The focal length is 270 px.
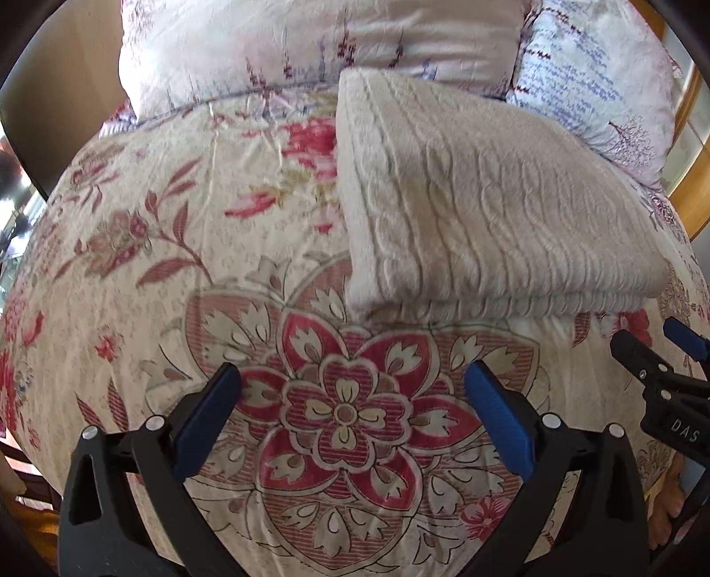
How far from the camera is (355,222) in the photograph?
4.16 inches

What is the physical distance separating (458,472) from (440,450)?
0.046ft

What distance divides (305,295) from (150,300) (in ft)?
0.310

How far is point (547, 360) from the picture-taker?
113 mm

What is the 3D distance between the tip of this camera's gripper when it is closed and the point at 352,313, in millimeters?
25

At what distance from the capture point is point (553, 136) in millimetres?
145

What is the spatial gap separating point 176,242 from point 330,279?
0.344ft

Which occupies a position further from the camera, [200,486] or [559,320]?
[559,320]

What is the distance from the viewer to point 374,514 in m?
0.084

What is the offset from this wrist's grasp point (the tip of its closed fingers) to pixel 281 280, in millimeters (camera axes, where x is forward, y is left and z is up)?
(3, 36, 39)

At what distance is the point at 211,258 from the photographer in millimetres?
139

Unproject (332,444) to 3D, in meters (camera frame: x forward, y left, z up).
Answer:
(0.099, 0.009, -0.063)

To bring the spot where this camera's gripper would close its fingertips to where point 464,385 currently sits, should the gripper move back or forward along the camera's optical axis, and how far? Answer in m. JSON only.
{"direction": "back", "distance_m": 0.023}

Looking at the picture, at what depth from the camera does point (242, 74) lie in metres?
0.209

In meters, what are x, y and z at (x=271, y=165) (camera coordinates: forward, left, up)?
(0.176, 0.059, 0.090)

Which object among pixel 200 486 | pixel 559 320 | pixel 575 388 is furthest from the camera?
pixel 559 320

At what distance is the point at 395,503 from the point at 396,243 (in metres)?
0.105

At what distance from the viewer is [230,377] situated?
3.87 inches

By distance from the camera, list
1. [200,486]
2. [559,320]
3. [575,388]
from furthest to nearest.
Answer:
1. [559,320]
2. [575,388]
3. [200,486]

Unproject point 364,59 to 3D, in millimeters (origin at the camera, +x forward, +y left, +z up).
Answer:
(214, -12, 246)

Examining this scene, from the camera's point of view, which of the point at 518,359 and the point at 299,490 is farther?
the point at 518,359

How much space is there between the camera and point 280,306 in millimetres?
127

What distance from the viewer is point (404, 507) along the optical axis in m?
0.085

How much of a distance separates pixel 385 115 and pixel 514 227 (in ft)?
0.284

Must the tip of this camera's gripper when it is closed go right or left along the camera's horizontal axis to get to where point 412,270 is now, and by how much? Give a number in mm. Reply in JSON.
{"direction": "right", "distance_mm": 20}

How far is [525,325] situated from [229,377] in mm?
142
